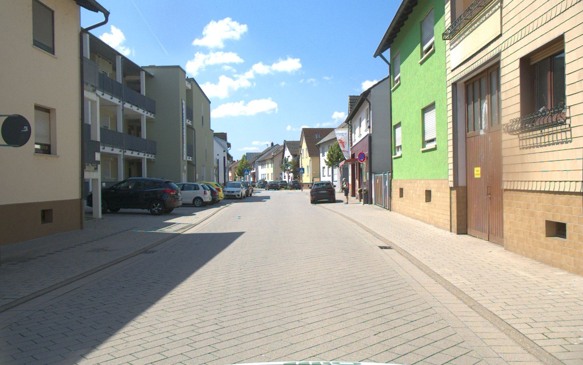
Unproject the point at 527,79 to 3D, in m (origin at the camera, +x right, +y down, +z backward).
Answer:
(4.32, -1.78, -9.16)

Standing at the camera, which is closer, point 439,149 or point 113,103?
point 439,149

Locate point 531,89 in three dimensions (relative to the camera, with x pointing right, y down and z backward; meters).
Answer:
(4.39, -1.61, -9.15)

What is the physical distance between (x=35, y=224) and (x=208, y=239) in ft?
15.6

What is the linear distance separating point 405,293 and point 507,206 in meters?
4.36

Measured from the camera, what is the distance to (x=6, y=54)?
12.3 metres

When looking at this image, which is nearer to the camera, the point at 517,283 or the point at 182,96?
the point at 517,283

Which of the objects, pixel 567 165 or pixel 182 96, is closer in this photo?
pixel 567 165

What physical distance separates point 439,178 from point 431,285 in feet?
26.9

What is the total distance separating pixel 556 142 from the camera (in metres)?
7.98

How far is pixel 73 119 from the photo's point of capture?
52.0 ft

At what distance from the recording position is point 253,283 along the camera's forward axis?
7.58 metres

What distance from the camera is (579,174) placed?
24.0 ft

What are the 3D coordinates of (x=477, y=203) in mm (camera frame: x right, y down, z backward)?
(4694, 599, -12688)

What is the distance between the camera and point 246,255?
10530 millimetres

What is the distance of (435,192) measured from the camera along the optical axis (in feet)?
50.5

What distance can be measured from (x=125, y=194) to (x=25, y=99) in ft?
33.0

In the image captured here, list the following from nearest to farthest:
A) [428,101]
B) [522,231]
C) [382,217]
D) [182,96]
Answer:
[522,231] → [428,101] → [382,217] → [182,96]

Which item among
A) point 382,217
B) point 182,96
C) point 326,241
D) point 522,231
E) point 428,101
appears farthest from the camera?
point 182,96

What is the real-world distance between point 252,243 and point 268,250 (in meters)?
1.43

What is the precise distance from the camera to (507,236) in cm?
1003

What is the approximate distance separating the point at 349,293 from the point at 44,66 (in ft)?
38.5

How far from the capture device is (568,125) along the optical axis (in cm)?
759
